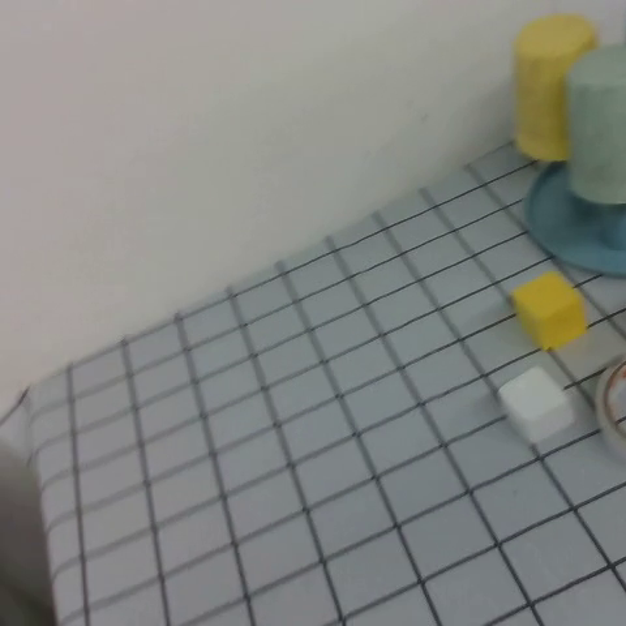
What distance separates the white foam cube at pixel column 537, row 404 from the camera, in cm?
47.4 centimeters

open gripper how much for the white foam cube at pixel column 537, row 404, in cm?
3.7 centimeters

